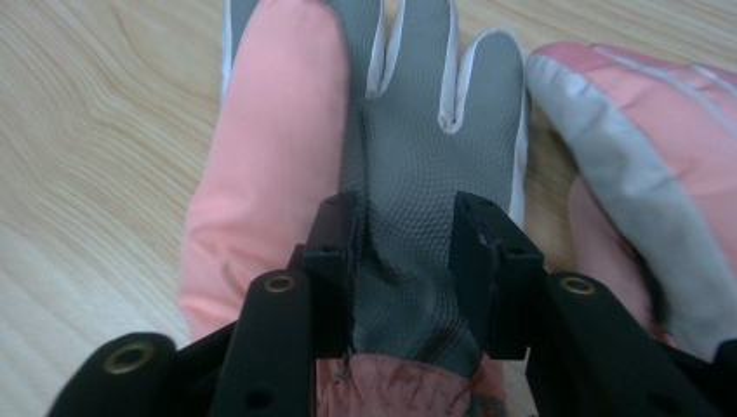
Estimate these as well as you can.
<question>What's the difference between how far point (541, 80) is and how far point (331, 244) is from the camera in mm? Answer in a sentence.</question>
<answer>Subtracting the depth of point (331, 244) from that of point (541, 80) gives 35 mm.</answer>
<question>What's the difference between how far point (687, 21) is and how far point (491, 289) is from the camera in mm? Answer in a sentence.</question>
<answer>Subtracting the depth of point (491, 289) from that of point (687, 21) gives 94 mm.</answer>
<question>What's the difference between how far point (367, 87) is and how far point (132, 339) is from the camera in mm? Answer in a sentence.</question>
<answer>Subtracting the depth of point (132, 339) from that of point (367, 87) gives 76 mm.</answer>
<question>I'd like the distance from the camera to point (729, 225). (Unit: mm) Answer in a sentence.</question>
<answer>In this image, the depth of point (729, 225) is roughly 76 mm.</answer>
<question>If I drew a straight line from point (729, 225) to point (331, 244), how long would it be in mm? Answer in a sentence.</question>
<answer>The segment joining point (729, 225) and point (331, 244) has a length of 81 mm.</answer>
